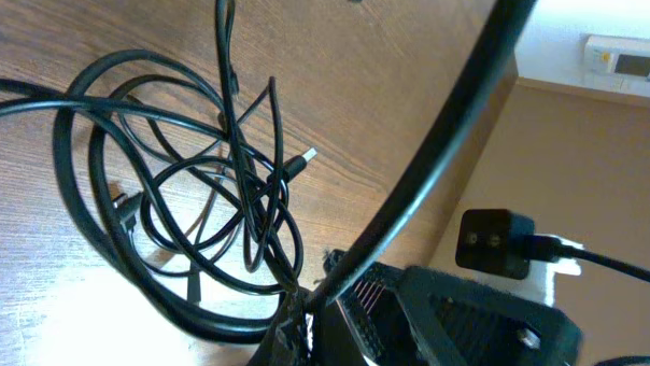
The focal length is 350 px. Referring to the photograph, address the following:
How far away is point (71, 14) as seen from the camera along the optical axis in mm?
194

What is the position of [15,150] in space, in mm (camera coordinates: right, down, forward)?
(-180, -19, 198)

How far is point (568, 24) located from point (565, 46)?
0.279 feet

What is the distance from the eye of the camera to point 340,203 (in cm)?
48.9

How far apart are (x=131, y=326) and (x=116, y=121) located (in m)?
0.186

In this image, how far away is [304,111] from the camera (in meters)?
0.366

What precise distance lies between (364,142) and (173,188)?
26.7cm

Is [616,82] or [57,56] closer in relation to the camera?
[57,56]

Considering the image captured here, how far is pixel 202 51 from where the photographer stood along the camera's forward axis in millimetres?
261

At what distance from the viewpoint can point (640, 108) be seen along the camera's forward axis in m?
0.781

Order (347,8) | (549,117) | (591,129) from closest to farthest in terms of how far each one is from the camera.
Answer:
(347,8)
(591,129)
(549,117)

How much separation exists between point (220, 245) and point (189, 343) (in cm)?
11.8

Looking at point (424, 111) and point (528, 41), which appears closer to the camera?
point (424, 111)

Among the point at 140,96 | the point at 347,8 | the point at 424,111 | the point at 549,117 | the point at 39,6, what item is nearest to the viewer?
the point at 39,6

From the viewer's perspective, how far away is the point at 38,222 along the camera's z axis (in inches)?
8.63

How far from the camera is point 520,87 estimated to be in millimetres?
927

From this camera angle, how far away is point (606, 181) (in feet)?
2.563

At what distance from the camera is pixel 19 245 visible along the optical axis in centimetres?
21.7

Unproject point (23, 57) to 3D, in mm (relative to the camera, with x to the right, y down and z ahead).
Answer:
(-164, -68, 185)

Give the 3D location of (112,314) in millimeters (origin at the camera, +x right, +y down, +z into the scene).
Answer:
(-177, 110, 285)

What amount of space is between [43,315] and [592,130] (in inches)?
40.51

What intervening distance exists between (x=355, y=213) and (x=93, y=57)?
393mm

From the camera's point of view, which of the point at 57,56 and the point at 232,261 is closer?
the point at 57,56
